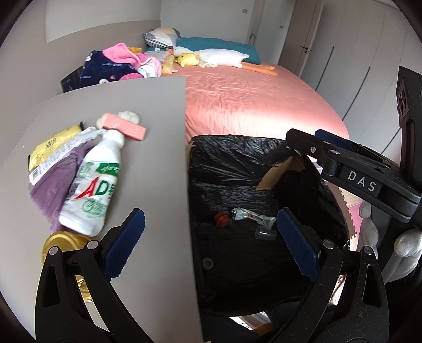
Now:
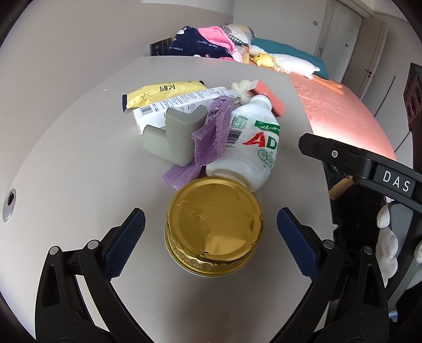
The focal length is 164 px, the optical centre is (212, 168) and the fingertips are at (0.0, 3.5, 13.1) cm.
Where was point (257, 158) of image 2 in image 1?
[80, 212]
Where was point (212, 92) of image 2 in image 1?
[78, 138]
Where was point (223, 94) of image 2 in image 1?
[82, 140]
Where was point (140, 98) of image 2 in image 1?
[35, 159]
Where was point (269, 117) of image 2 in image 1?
[111, 156]
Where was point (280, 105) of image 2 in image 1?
[139, 128]
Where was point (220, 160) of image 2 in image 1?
[60, 218]
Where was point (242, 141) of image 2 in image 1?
[75, 196]
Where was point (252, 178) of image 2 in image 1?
[80, 229]
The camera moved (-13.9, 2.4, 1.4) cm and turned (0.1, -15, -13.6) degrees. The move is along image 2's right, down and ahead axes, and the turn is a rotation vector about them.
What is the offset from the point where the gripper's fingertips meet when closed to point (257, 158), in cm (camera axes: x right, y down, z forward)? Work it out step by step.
Match in image 1: (80, 212)
Lens distortion: too large to triangulate
Depth by eye ≈ 13.5 cm
Right of the camera = (x - centre x) × depth / focal length = (257 - 212) × 13.5 / 164 = 3.7 cm
Down from the camera = (y - centre y) × depth / focal length = (158 - 168) × 13.5 / 164 = -0.8 cm
Offset = (right, down, depth) - fingertips = (3.7, -0.8, 13.5) - (0.0, 3.5, 13.1) = (3.7, -4.3, 0.4) cm
Between the fingers? no
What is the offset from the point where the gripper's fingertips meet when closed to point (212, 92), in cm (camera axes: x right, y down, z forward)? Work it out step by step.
Match in image 1: (78, 138)
Lens distortion: too large to triangulate
Depth by eye ≈ 22.6 cm
Right of the camera ≈ 0.0 cm
Down from the camera ≈ -11.4 cm
Offset = (right, down, depth) - fingertips = (0.0, -11.4, 22.6) - (0.0, 3.5, 13.1) = (0.0, -14.9, 9.5) cm
Between the fingers? no
